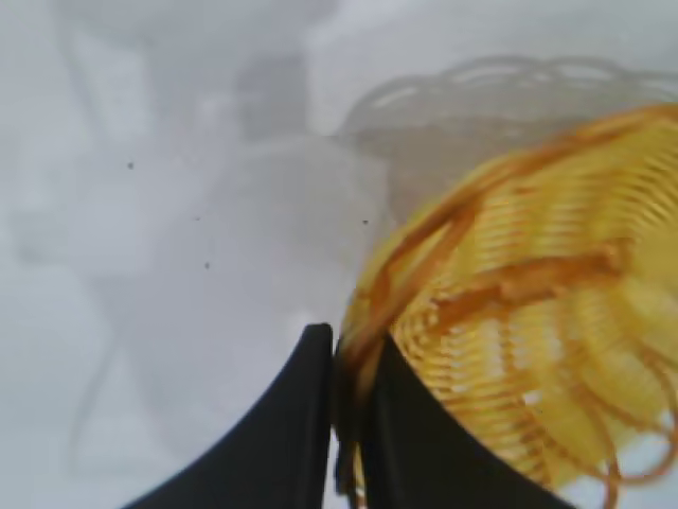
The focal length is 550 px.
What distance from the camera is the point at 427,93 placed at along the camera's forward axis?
0.632 ft

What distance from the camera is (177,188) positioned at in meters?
0.201

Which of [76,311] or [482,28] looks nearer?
[482,28]

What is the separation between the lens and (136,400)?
236 millimetres

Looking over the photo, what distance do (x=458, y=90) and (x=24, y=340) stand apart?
0.194 meters

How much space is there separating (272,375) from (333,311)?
0.133 feet

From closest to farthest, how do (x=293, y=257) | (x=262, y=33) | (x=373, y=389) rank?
(x=373, y=389), (x=262, y=33), (x=293, y=257)

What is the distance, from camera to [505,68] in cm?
19.1

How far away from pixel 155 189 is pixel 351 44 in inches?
3.43

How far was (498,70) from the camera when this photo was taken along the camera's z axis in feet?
0.626

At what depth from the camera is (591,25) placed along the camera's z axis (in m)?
0.181

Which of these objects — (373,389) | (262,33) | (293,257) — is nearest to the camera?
(373,389)

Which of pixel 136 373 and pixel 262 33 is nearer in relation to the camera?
pixel 262 33

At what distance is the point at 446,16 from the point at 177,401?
0.187 metres

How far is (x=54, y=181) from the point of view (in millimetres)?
197

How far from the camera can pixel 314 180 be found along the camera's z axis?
0.666ft

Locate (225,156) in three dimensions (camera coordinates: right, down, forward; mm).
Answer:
(-43, -30, 197)

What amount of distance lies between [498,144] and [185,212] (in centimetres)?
11.8

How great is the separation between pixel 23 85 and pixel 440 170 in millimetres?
146

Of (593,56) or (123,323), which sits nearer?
(593,56)

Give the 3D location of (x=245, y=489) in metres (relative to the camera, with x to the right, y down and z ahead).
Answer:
(-0.012, 0.029, 0.064)

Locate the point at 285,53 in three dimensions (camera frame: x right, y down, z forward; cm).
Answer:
(-2.0, -6.3, 18.4)

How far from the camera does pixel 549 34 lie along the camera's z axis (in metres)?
0.184
